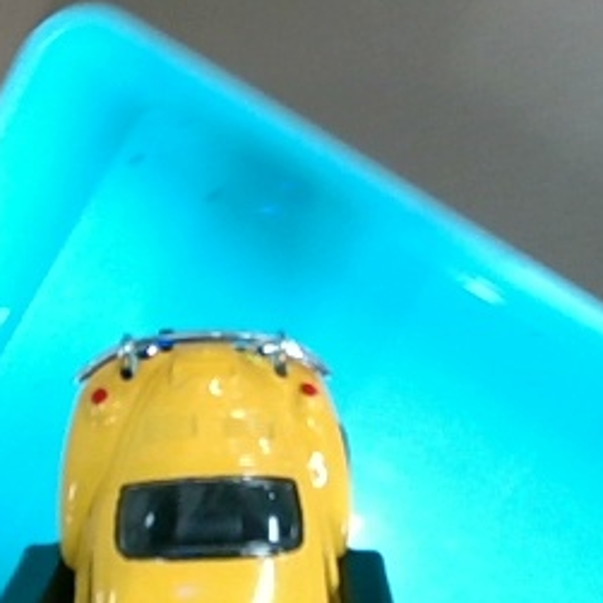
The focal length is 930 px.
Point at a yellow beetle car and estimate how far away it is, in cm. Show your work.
Location: (203, 474)
Opposite edges: (78, 583), (337, 583)
Size in the image = 337 - 78 = 259 px
True size: about 4.0 cm
Depth = focal length * true size / size in the image = 930 * 4.0 / 259 = 14.4 cm
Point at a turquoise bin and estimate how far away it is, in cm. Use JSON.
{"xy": [592, 512], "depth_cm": 31.1}
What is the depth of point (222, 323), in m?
0.310
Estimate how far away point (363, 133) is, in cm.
30.4
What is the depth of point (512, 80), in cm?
30.0
